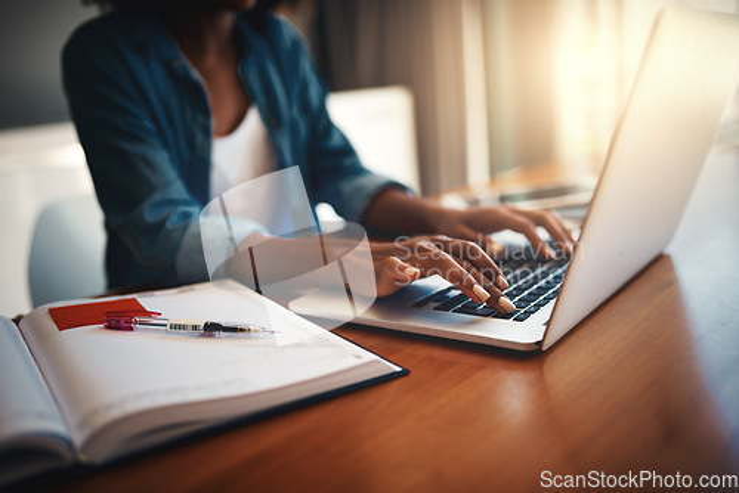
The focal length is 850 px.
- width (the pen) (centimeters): 1
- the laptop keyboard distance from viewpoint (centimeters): 73
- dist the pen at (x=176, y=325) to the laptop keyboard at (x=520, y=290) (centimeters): 29
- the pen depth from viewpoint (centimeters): 65
